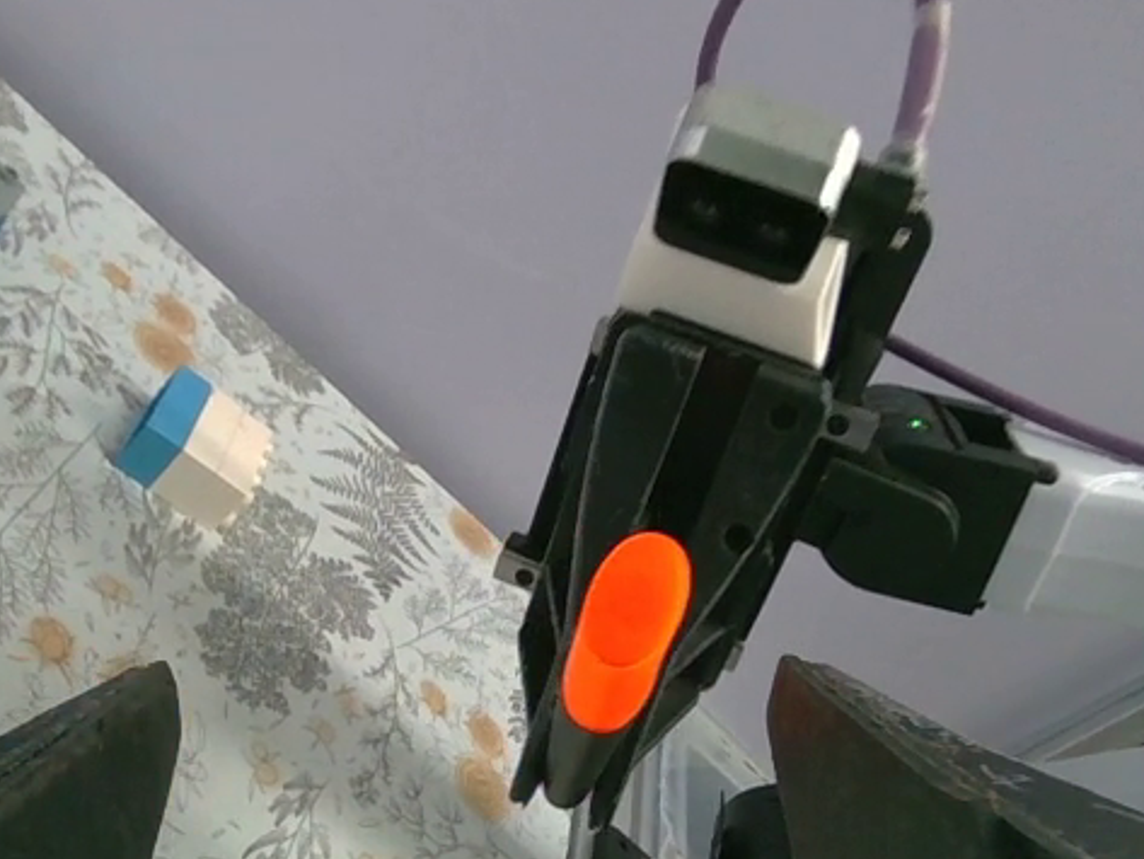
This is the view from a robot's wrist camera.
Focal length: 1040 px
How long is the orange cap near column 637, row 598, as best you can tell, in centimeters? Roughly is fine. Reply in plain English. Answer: At full length, the orange cap near column 637, row 598 measures close to 4 centimeters.
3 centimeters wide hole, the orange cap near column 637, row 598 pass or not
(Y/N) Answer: Y.
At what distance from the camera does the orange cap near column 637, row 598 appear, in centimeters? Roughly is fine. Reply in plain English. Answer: From the viewpoint of this photo, the orange cap near column 637, row 598 is 18 centimeters away.
